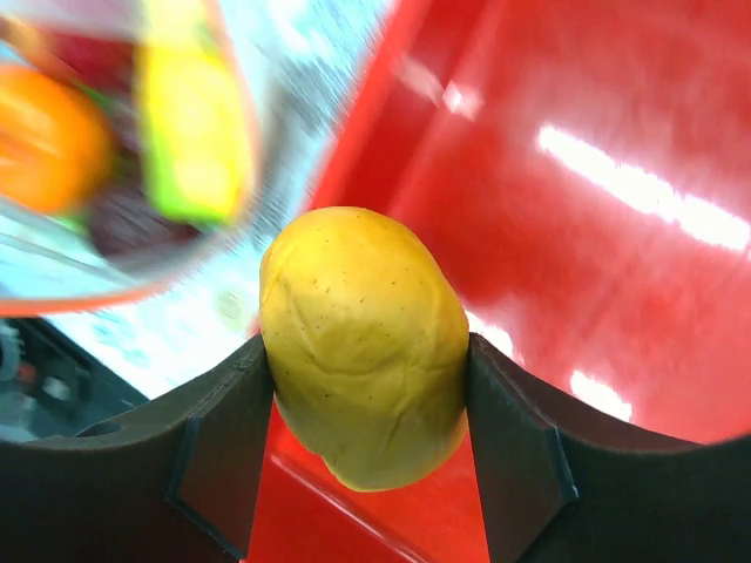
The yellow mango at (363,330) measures 0.06 m across.
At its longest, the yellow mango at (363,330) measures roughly 0.08 m.
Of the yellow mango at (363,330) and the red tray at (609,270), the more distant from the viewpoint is the red tray.
